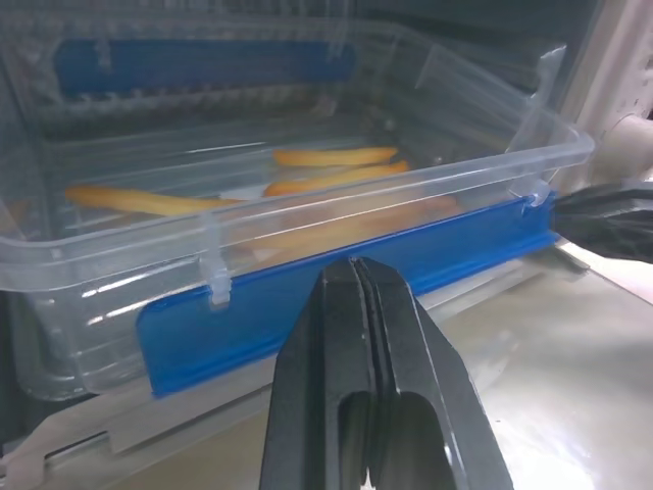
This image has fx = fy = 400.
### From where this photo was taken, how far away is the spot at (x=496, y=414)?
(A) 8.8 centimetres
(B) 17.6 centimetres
(B) 17.6 centimetres

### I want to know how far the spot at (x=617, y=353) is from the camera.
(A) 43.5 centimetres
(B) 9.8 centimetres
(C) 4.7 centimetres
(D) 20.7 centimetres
(D) 20.7 centimetres

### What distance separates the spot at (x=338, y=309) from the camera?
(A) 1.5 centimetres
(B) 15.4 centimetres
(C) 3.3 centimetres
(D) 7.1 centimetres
(D) 7.1 centimetres

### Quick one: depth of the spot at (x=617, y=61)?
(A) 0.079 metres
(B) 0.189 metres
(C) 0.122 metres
(B) 0.189 metres

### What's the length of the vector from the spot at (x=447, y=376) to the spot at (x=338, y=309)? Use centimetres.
2.1 centimetres

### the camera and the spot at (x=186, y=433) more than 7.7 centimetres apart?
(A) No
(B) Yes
(B) Yes

